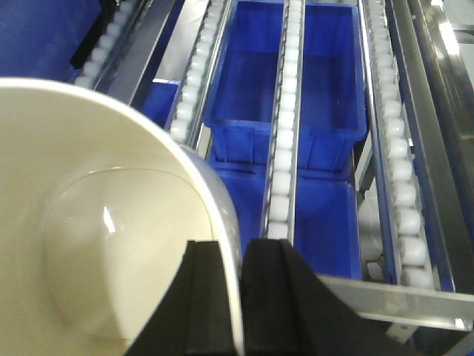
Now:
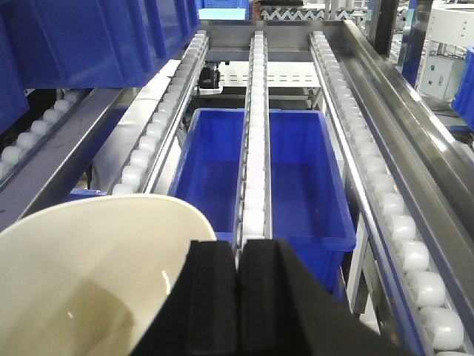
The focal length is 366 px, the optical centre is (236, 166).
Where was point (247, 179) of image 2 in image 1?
[283, 84]
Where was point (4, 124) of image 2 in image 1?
[86, 27]
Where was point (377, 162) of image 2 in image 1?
[388, 73]
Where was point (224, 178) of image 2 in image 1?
[258, 69]
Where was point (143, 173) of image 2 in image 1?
[202, 76]
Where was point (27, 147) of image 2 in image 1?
[109, 49]
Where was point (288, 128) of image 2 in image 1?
[321, 22]
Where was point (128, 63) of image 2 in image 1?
out of view
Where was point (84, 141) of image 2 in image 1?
[155, 47]
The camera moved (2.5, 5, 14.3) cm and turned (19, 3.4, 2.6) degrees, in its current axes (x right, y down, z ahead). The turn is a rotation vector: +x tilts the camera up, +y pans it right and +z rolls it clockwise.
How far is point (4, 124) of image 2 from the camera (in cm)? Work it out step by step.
Match in image 1: (86, 27)
Lens distortion: small
Without the rotation = (86, 27) rotated by (-19, -3.4, -2.6) degrees = (67, 160)
Disparity in x = 67 − 4 = 63 px
Pixels from centre = 67 − 236 = -169 px
Depth = (focal length × move right − pixels from centre × move ahead) ÷ disparity = (366 × 2.5 − (-169) × 14.3) ÷ 63 = (915 − (-2416.7)) ÷ 63 = 3331.7 ÷ 63 = 52.9 cm
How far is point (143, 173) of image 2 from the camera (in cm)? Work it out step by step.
Match in image 1: (202, 76)
Lens distortion: small
Without the rotation = (202, 76) rotated by (-19, -3.4, -2.6) degrees = (180, 201)
Disparity in x = 180 − 143 = 37 px
Pixels from centre = 180 − 236 = -56 px
Depth = (focal length × move right − pixels from centre × move ahead) ÷ disparity = (366 × 2.5 − (-56) × 14.3) ÷ 37 = (915 − (-800.8)) ÷ 37 = 1715.8 ÷ 37 = 46.4 cm
